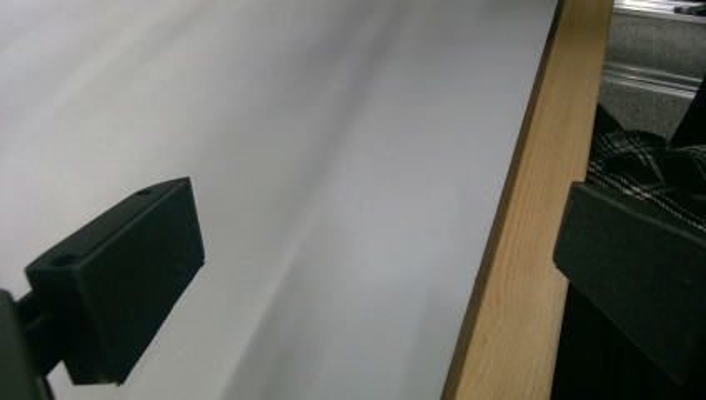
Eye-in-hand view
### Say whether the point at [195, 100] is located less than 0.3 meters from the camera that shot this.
yep

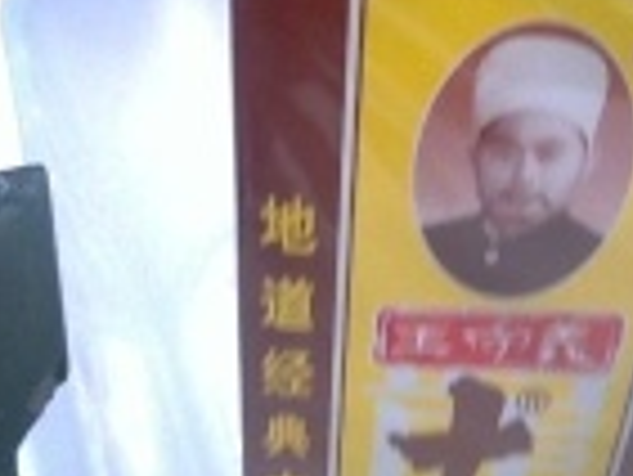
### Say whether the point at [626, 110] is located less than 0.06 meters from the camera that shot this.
nope

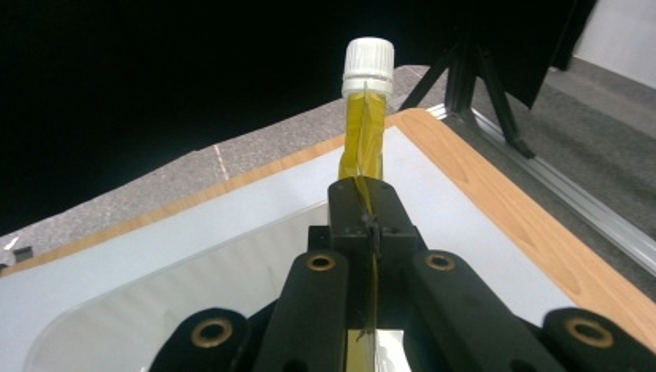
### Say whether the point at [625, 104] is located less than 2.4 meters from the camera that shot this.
yep

